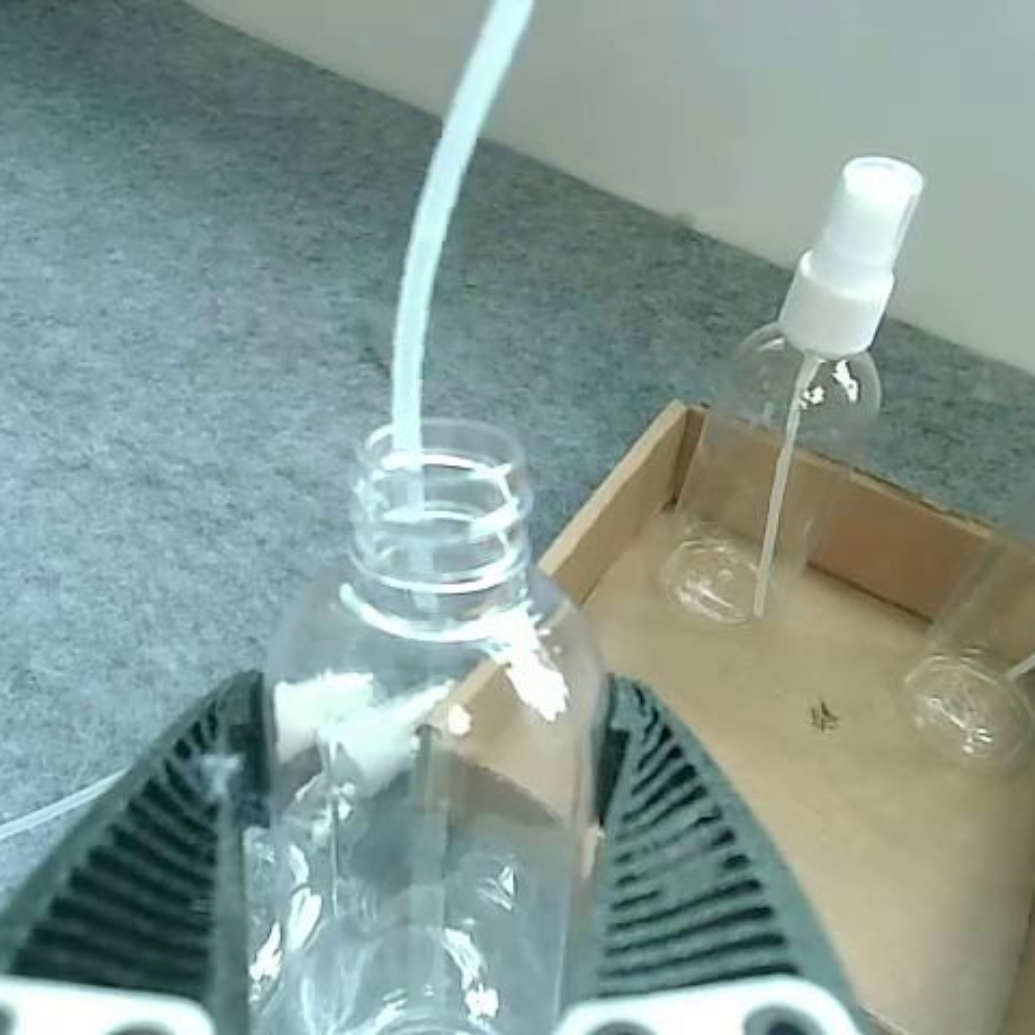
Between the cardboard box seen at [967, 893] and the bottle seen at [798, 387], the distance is 5 in.
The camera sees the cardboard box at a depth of 10 in.
